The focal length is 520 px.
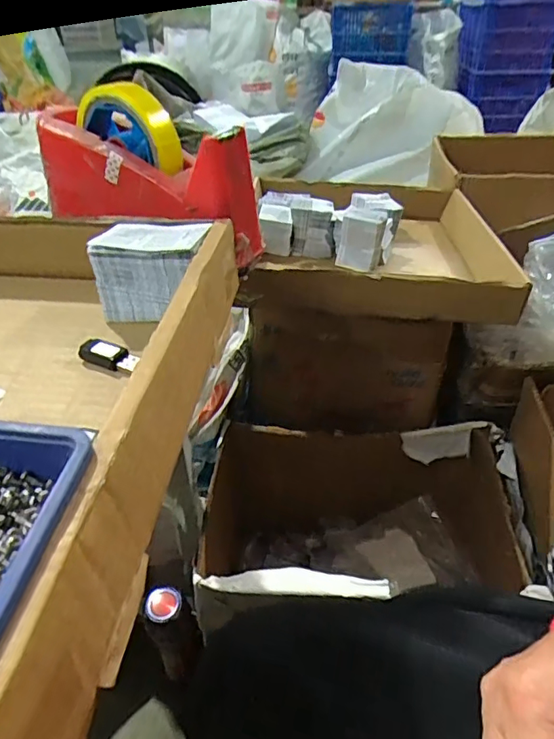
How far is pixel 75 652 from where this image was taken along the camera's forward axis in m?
0.17

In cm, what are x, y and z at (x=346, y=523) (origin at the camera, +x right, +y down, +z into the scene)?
(13.0, 28.7, 96.4)

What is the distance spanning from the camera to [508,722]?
203 mm

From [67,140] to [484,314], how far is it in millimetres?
489

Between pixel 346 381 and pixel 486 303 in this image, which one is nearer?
pixel 486 303

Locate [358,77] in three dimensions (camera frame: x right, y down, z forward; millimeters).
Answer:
(191, -684, 1211)

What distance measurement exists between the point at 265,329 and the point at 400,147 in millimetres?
990

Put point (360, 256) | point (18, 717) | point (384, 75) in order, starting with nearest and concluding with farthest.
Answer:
point (18, 717) < point (360, 256) < point (384, 75)

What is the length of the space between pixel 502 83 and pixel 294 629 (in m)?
2.70

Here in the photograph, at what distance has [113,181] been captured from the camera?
411 millimetres

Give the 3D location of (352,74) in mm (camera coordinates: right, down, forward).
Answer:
(178, -692, 1213)

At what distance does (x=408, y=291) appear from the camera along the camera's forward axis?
2.023ft

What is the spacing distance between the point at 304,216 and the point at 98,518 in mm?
644

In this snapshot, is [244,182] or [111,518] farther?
[244,182]

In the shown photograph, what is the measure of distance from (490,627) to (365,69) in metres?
1.19

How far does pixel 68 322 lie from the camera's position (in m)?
0.37

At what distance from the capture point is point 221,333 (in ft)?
1.16

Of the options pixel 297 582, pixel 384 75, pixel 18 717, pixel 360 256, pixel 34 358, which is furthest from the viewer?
pixel 384 75

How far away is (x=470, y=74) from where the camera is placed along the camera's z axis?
216.3 cm

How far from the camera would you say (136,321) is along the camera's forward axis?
0.37 meters

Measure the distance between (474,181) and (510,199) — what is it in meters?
0.09

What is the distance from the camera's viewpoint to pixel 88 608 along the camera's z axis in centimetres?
17.9

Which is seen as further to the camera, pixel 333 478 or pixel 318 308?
pixel 333 478
